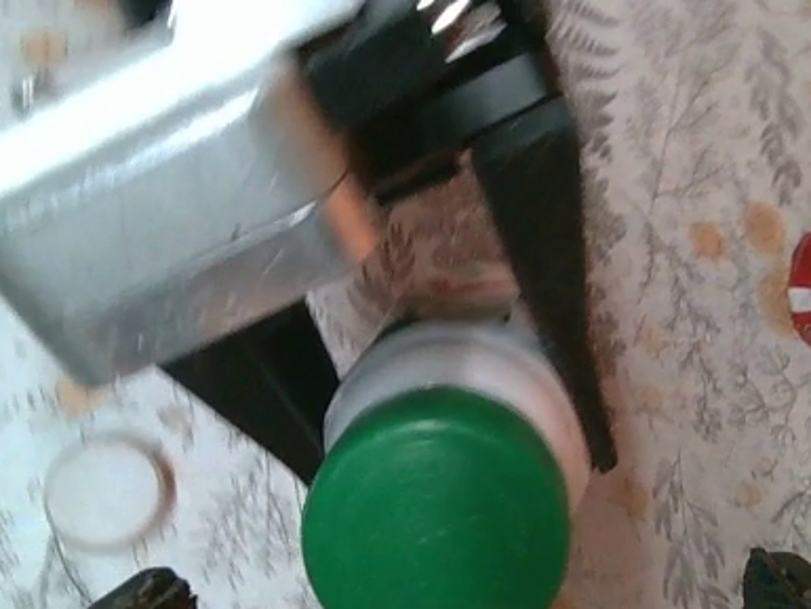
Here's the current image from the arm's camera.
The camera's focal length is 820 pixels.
With respect to the green cap at (434, 525), where is the loose white cap at (110, 492) in depth from the camera: closer or farther?
A. farther
B. closer
Answer: A. farther
Along the horizontal axis of the image, is the loose white cap at (110, 492) left or right of the green cap at (434, 525)?
A. left
B. right
Answer: A. left
